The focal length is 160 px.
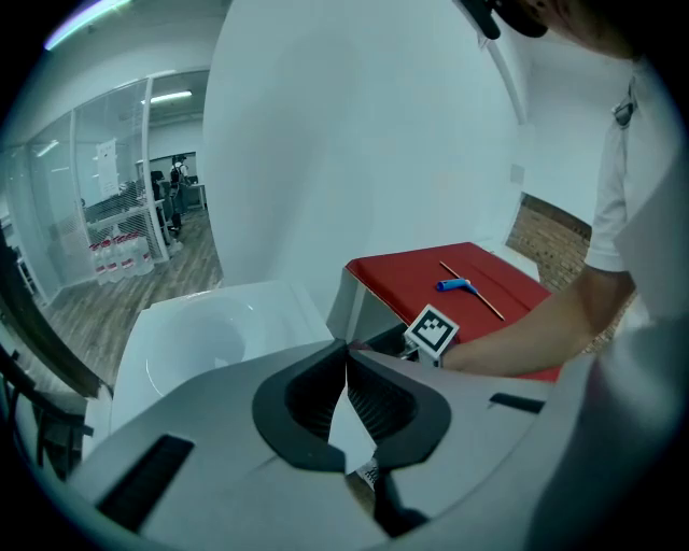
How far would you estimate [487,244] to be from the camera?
1.30 metres

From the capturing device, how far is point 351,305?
2.290 ft

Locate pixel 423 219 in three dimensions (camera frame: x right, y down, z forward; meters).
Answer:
(0.348, -0.233, 0.668)

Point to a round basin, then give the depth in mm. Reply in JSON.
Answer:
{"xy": [210, 338], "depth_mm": 146}

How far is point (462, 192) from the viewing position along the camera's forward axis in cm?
73.2

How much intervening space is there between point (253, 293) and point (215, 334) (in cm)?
8.3

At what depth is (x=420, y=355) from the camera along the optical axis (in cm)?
22.4

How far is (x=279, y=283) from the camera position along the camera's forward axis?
0.27m

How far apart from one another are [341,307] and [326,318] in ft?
0.26

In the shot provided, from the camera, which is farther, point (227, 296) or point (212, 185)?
point (212, 185)

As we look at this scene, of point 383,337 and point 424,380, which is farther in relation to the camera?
point 383,337

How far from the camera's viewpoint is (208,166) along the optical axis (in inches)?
9.12

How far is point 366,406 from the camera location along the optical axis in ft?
0.25

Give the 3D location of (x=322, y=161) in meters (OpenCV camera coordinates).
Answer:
(-0.056, -0.265, 0.350)

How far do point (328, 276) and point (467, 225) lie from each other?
104.0 cm

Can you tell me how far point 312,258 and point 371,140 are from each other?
382 millimetres

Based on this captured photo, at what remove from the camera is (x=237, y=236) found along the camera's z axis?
337mm

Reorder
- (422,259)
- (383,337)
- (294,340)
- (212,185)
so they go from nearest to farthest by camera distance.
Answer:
(294,340), (212,185), (422,259), (383,337)
